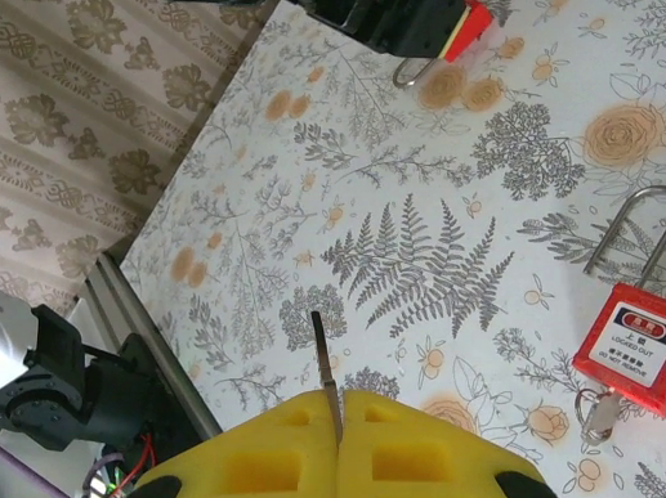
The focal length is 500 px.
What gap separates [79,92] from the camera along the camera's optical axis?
62.9cm

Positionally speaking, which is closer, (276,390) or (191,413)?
(276,390)

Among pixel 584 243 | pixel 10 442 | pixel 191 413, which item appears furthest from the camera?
pixel 10 442

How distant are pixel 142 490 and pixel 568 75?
33.8cm

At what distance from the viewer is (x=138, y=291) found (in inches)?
23.42

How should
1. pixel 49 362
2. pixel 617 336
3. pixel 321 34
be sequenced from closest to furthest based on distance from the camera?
pixel 617 336 < pixel 49 362 < pixel 321 34

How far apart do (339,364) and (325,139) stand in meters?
0.213

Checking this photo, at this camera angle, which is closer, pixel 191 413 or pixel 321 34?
pixel 191 413

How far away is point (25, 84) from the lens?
593mm

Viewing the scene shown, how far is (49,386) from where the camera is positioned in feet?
1.242

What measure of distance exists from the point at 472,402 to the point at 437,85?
9.48 inches

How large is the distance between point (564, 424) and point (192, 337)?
1.122ft

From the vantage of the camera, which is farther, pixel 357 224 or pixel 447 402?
pixel 357 224

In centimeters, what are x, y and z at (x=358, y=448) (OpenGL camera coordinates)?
(0.4, -2.8, -7.1)

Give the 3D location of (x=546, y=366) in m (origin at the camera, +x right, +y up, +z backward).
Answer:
(0.110, -0.060, -0.260)

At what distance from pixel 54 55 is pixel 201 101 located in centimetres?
19.4

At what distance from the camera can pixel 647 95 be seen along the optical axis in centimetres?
27.6

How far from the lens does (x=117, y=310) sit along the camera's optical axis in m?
0.610

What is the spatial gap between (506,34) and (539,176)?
0.130 meters

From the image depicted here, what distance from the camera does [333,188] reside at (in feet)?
1.403

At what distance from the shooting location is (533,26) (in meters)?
0.349

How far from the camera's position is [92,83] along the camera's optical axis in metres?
0.633

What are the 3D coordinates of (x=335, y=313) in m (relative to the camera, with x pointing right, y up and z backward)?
(0.002, -0.047, -0.371)
